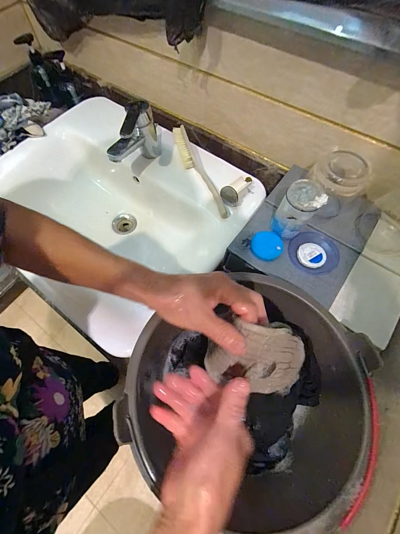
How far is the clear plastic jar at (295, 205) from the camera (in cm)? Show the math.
Edge pixels: (318, 183), (272, 231)
Real size across the view ≈ 9.8 cm
Size in pixels = √((318 - 272)² + (231 - 183)²) = 66 px
Focal length ≈ 250 px
Distance from the camera = focal length · real size / size in pixels = 250 · 9.8 / 66 = 37.1 cm
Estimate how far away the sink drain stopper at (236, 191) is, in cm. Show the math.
Edge pixels: (220, 197), (252, 178)
Real size across the view ≈ 7.2 cm
Size in pixels = √((252 - 220)² + (197 - 178)²) = 37 px
Distance from the camera = focal length · real size / size in pixels = 250 · 7.2 / 37 = 48.6 cm
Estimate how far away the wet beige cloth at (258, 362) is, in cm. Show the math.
Edge pixels: (205, 356), (305, 356)
Real size across the view ≈ 10.3 cm
Size in pixels = 305 - 205 = 100 px
Distance from the camera = focal length · real size / size in pixels = 250 · 10.3 / 100 = 25.8 cm
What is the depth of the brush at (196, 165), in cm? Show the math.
Edge pixels: (173, 128), (223, 219)
Real size across the view ≈ 21.0 cm
Size in pixels = √((223 - 173)² + (219 - 128)²) = 104 px
Distance from the camera = focal length · real size / size in pixels = 250 · 21.0 / 104 = 50.5 cm
